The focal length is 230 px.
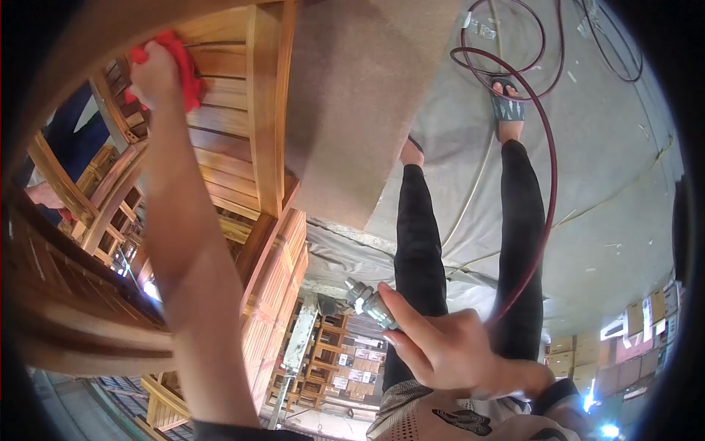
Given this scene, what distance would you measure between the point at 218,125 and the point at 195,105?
5.3 cm

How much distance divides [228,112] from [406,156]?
1.889 ft

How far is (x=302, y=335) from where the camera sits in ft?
9.82

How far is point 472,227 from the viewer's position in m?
1.02

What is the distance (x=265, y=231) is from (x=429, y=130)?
23.79 inches

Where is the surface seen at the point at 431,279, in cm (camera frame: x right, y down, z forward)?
(20.0, 10.9, 49.5)

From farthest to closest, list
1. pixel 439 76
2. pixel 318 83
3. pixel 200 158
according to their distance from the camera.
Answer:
1. pixel 439 76
2. pixel 200 158
3. pixel 318 83

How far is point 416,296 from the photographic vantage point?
50.1 centimetres

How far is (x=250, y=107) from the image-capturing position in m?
0.25

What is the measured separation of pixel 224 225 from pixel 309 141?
76.5 cm

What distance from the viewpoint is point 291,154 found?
0.51 metres

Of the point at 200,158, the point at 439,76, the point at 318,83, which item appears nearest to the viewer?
the point at 318,83

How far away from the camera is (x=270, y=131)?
0.28m

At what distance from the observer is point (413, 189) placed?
63.9 centimetres

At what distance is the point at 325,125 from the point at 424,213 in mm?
364

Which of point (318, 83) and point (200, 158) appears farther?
point (200, 158)

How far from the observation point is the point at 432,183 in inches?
35.02

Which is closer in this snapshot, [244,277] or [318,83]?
[318,83]

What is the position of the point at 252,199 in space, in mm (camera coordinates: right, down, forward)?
(-193, -69, 436)

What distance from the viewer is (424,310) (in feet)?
1.61

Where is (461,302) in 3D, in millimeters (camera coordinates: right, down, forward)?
(1227, 744, 2087)

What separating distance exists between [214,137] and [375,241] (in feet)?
3.81
